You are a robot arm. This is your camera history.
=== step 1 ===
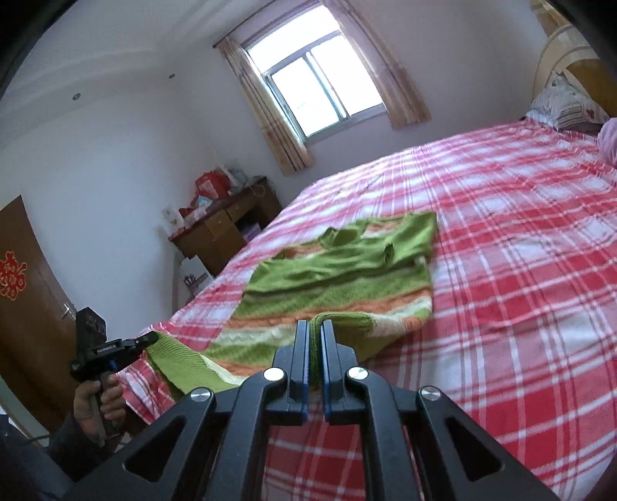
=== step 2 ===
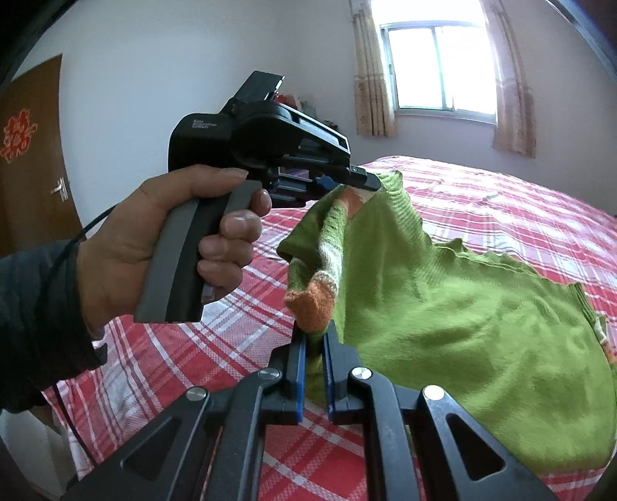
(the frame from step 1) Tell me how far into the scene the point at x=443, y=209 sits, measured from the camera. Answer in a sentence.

The range from the camera to the point at x=443, y=209 is 0.46 metres.

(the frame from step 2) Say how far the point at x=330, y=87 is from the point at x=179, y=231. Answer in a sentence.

The Euclidean distance from the point at x=330, y=87 to the point at x=179, y=231 measures 2.48 metres.

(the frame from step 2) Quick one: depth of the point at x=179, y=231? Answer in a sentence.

The point at x=179, y=231 is at a depth of 0.11 metres.

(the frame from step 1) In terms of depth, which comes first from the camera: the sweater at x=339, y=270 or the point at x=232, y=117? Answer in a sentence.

Comparing the sweater at x=339, y=270 with the point at x=232, y=117, the nearer to the camera is the sweater at x=339, y=270.

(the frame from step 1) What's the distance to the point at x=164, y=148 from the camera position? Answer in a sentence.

In camera coordinates, the point at x=164, y=148 has a depth of 1.99 metres.

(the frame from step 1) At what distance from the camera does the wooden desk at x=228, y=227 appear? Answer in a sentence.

By my estimate, the wooden desk at x=228, y=227 is 1.99 metres from the camera.

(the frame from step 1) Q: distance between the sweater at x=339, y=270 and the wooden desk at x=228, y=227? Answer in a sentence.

The direct distance between the sweater at x=339, y=270 and the wooden desk at x=228, y=227 works out to 1.77 metres.

